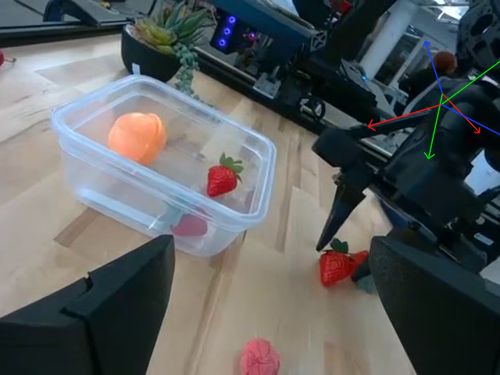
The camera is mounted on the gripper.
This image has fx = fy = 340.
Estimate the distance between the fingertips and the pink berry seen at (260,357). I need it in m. 0.143 m
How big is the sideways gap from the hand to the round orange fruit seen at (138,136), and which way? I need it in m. 0.109 m to the left
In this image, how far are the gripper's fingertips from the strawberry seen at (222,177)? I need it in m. 0.227 m
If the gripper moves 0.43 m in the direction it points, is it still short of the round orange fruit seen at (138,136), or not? no
